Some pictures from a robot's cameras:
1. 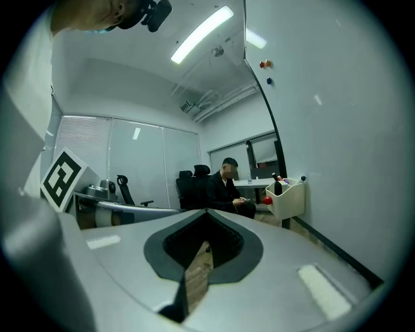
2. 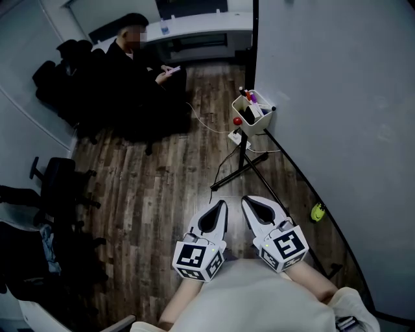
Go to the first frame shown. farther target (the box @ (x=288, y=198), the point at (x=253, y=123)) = the point at (x=253, y=123)
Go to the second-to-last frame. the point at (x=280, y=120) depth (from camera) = 0.32 metres
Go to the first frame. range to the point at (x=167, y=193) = 2.09 metres
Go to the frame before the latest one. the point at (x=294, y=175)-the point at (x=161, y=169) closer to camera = the point at (x=294, y=175)
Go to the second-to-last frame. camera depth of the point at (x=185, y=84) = 2.23 metres
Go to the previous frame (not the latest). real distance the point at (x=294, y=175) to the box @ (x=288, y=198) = 0.11 metres
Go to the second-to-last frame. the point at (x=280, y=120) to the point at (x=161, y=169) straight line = 2.25 metres
